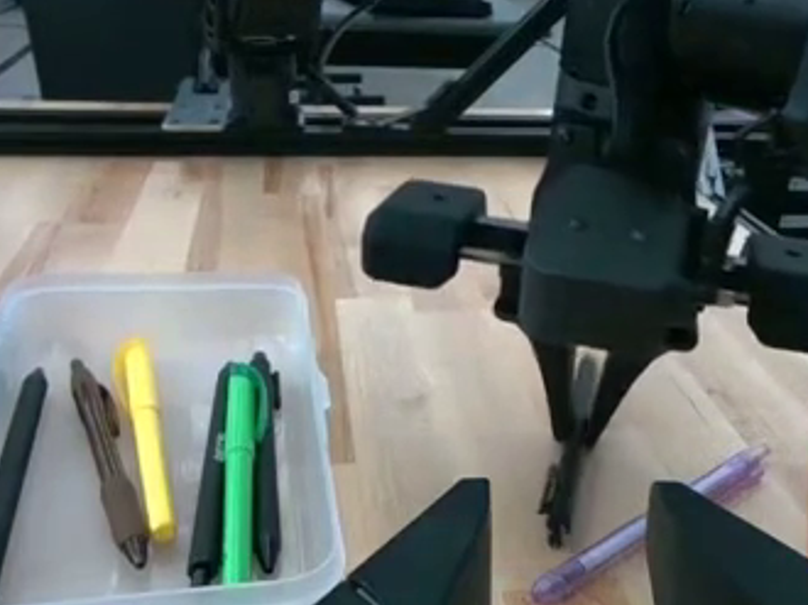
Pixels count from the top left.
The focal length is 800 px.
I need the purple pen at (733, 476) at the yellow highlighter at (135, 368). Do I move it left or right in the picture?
left

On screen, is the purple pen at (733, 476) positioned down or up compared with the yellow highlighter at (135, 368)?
down

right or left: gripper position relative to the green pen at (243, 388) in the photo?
right

